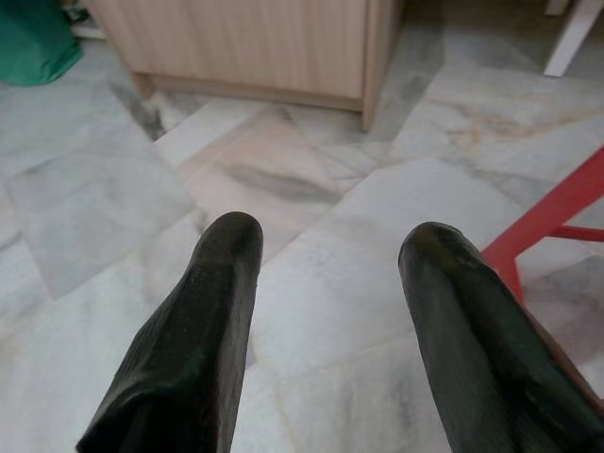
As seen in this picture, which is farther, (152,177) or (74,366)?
(152,177)

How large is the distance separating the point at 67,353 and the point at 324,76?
2.154 feet

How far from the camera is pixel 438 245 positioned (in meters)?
0.087

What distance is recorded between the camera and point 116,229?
2.490 feet

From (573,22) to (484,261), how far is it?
92.0 centimetres

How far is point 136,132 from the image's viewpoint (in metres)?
0.874

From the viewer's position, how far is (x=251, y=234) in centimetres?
9.8

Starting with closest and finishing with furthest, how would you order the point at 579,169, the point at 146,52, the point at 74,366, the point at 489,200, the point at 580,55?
1. the point at 579,169
2. the point at 74,366
3. the point at 489,200
4. the point at 146,52
5. the point at 580,55

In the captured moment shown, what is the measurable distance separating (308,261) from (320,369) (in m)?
0.181

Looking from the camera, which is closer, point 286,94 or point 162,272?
point 162,272

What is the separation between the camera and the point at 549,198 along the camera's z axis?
0.424 meters

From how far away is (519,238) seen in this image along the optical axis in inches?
18.98

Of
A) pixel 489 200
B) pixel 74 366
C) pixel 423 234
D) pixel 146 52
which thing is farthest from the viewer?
pixel 146 52

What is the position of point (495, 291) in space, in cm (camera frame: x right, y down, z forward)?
(3.4, 1.2, 6.8)

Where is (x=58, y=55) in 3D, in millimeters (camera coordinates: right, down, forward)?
(-643, -446, 995)

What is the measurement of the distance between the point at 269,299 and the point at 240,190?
243 mm

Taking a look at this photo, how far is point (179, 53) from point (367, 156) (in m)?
0.431

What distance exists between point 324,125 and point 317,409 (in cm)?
56.0

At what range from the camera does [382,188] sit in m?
0.743

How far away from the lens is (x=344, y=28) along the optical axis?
61.8cm

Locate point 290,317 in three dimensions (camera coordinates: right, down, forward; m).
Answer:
(-0.024, 0.148, 0.626)

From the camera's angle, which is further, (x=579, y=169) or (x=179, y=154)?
(x=179, y=154)

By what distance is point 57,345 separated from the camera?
64.1 centimetres
